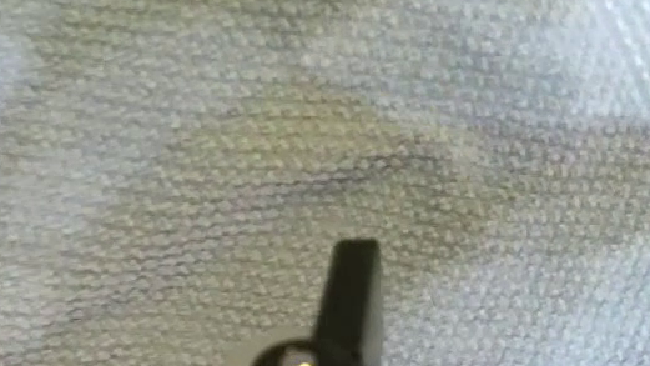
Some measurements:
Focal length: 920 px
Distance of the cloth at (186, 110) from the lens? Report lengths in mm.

approximately 251 millimeters

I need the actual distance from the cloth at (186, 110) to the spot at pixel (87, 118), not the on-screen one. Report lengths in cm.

approximately 2.5 centimeters

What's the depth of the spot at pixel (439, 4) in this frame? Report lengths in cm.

approximately 24.4 centimeters

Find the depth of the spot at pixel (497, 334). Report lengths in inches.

approximately 10.4 inches

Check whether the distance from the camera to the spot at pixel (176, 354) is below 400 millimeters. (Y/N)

Y

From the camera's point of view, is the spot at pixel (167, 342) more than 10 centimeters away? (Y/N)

Y

